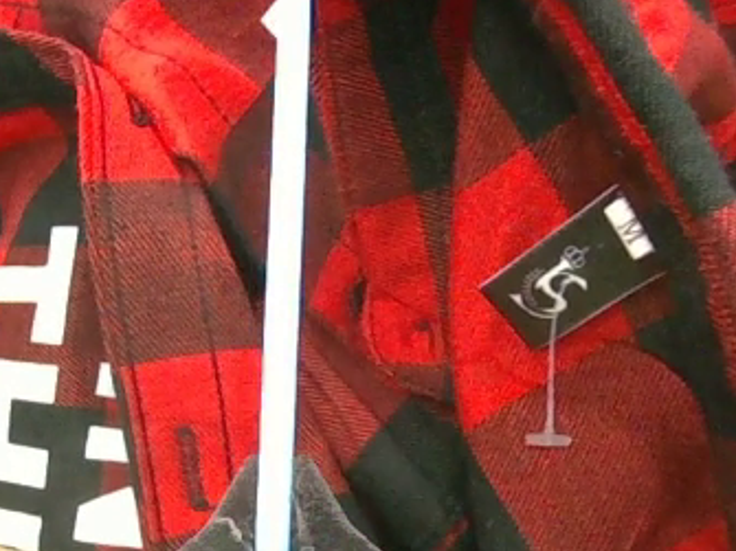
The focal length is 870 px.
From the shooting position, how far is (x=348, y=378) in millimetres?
186

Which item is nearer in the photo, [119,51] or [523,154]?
[523,154]

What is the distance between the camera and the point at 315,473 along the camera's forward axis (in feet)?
0.433

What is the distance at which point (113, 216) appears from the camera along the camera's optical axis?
0.170 meters

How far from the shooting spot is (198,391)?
16.7 centimetres

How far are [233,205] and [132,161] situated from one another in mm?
23

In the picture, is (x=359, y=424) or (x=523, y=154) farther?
(x=359, y=424)

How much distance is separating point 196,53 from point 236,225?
0.127 feet

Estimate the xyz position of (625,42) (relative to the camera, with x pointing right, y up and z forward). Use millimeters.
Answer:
(33, 30, 120)

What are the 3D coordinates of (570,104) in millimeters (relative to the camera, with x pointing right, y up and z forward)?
(32, 27, 144)

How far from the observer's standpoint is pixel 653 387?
0.510ft

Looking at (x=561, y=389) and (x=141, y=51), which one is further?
(x=141, y=51)

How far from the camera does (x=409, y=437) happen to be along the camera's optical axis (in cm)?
18.1

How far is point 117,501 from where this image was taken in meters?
0.186

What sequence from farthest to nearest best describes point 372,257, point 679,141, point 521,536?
point 372,257 → point 521,536 → point 679,141

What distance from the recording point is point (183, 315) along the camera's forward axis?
168 millimetres

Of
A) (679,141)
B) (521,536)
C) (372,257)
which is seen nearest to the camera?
(679,141)

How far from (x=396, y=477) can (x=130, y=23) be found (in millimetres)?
112

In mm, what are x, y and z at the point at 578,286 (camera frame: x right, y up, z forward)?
(37, -2, 156)

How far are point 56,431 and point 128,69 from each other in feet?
0.269

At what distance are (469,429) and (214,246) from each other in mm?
62

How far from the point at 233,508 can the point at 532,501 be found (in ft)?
0.211

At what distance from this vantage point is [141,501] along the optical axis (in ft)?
0.544
